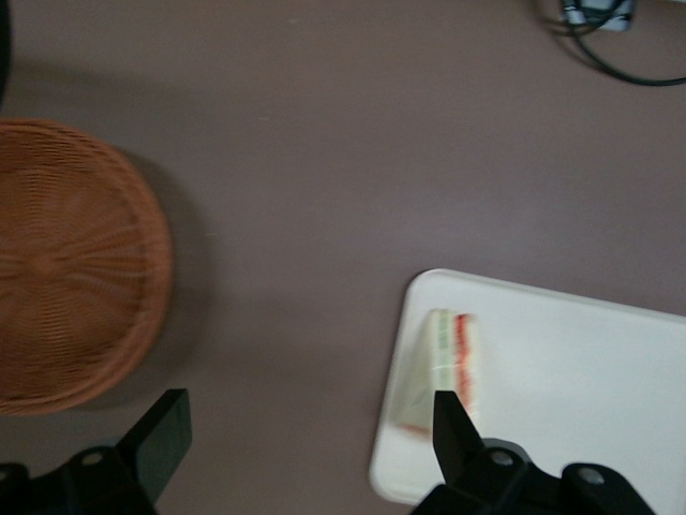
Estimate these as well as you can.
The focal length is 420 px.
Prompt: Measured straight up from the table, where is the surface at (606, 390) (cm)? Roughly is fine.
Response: 0

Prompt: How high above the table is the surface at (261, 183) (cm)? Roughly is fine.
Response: 0

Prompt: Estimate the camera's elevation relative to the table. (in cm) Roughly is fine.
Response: 47

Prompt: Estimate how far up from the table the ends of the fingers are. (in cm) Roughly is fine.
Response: 30

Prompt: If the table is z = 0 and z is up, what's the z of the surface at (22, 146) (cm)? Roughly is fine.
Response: 4

